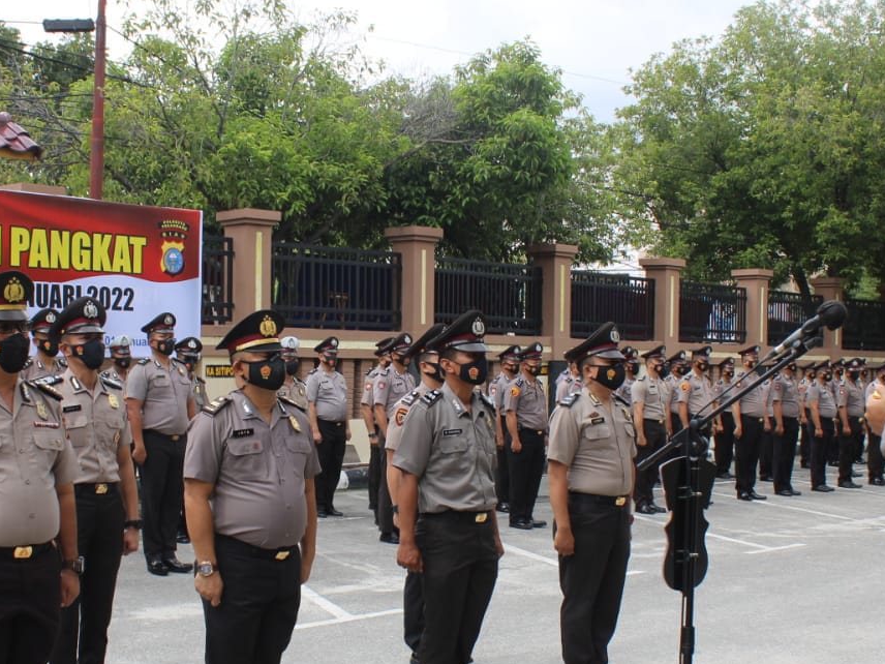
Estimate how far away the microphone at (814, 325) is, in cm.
392.6
